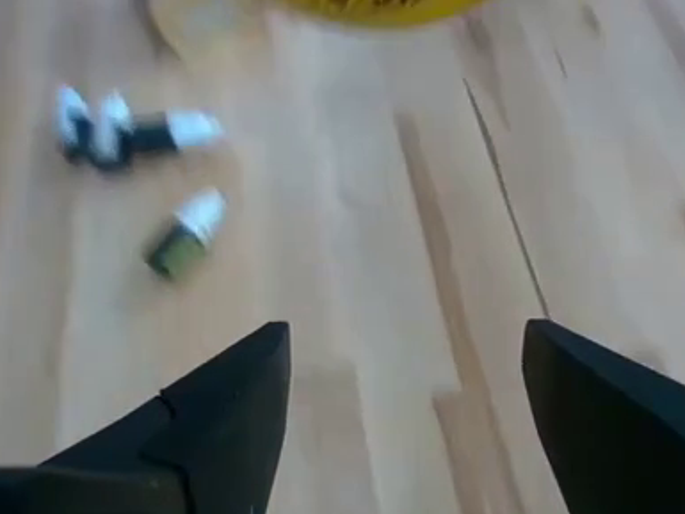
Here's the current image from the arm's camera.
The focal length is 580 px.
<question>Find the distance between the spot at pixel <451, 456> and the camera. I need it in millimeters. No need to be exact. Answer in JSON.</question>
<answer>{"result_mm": 234}</answer>
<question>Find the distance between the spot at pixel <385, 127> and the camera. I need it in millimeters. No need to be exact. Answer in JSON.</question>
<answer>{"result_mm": 316}</answer>
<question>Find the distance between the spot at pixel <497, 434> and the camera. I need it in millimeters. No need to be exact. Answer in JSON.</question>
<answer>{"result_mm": 235}</answer>
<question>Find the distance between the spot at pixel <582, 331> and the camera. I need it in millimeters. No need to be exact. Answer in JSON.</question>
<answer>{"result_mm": 250}</answer>
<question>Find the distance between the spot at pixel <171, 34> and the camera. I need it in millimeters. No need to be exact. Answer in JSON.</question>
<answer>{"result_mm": 348}</answer>
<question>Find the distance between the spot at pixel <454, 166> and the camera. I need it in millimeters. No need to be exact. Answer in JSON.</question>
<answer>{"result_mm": 298}</answer>
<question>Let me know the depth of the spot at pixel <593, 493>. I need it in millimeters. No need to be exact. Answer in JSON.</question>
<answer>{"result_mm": 81}</answer>
